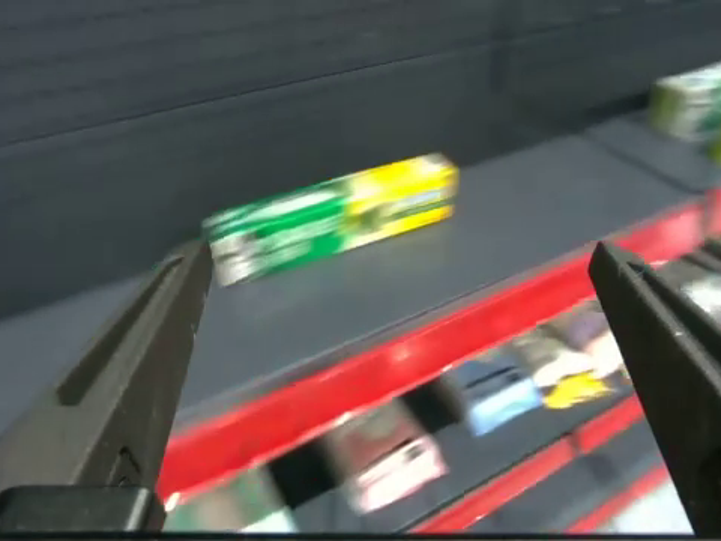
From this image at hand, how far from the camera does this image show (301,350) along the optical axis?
1.039 ft

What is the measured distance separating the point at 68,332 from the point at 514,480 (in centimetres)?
59.7

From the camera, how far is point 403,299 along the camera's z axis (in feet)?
1.14

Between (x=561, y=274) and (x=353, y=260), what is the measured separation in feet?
0.52

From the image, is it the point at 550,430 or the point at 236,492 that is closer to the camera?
the point at 236,492

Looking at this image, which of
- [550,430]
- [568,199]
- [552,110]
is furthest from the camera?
[550,430]

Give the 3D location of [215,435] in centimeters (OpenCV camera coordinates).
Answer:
(-8.4, 9.7, 28.7)

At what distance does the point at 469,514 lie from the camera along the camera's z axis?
2.155 ft

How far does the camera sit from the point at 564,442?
0.71 meters

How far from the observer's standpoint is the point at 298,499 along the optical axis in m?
0.65

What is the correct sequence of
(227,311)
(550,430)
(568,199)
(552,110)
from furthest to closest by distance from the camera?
(550,430) → (552,110) → (568,199) → (227,311)

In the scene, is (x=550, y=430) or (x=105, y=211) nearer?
(x=105, y=211)

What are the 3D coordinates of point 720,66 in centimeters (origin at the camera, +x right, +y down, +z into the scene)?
(38.6, -21.8, 52.5)

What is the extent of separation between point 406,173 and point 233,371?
0.655 ft

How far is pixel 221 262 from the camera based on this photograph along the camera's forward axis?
36.2 cm

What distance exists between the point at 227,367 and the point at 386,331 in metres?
0.10

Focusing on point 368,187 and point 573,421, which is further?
point 573,421

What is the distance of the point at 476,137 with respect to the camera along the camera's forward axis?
1.742 ft

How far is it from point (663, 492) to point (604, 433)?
59.4cm

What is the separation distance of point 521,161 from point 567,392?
43.6 centimetres

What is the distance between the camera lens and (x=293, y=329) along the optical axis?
333 millimetres

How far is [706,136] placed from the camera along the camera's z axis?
506 mm

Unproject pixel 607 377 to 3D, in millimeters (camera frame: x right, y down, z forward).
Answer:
(395, 173, 779)
